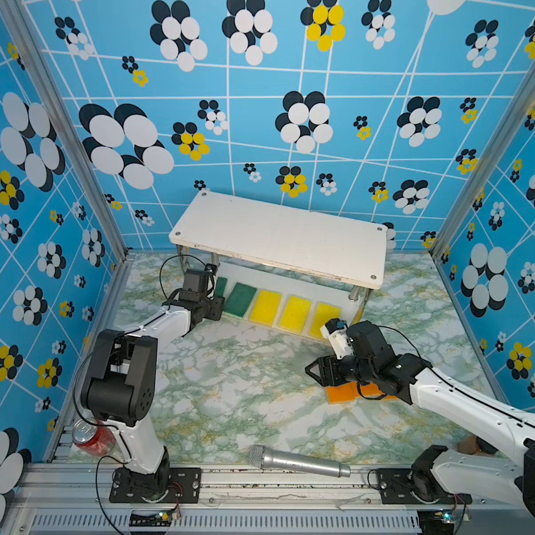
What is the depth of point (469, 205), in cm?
106.3
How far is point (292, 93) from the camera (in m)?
0.850
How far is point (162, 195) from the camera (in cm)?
109.3
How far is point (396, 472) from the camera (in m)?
0.763
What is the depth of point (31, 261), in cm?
79.9
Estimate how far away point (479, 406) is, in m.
0.493
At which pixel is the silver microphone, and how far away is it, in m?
(263, 456), 0.755 m
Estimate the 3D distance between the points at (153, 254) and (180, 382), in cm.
52.8
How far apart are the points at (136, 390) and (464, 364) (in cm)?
90.3
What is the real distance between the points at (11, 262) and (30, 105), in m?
0.379
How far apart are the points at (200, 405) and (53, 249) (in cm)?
57.5
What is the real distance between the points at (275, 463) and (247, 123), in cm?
87.6
